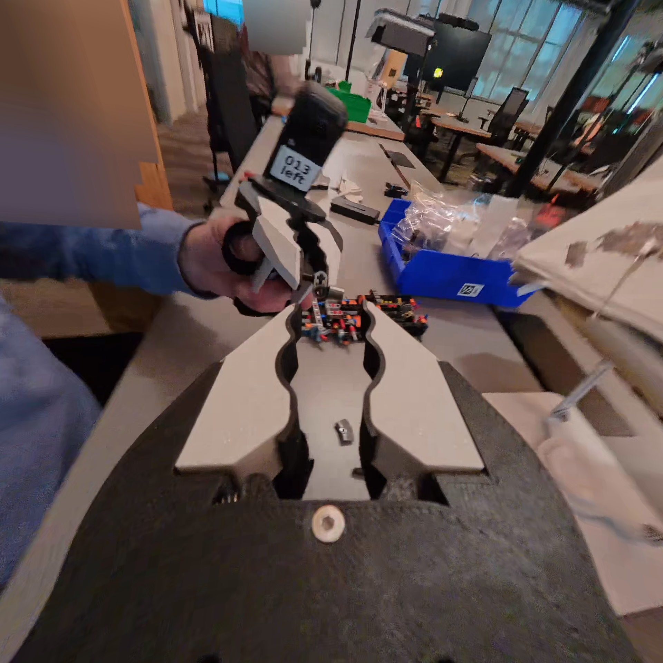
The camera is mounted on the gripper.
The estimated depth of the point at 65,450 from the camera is 25.4 cm.
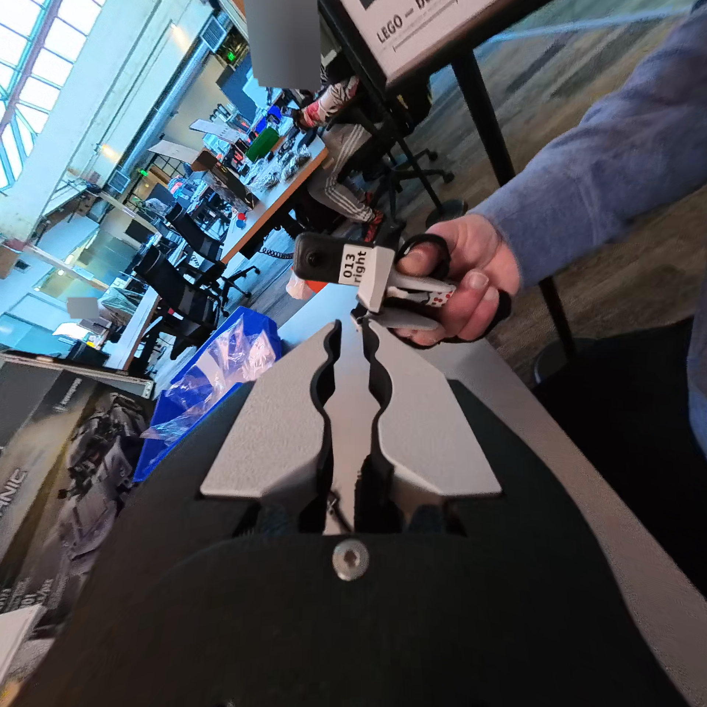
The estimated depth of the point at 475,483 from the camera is 6.5 cm.
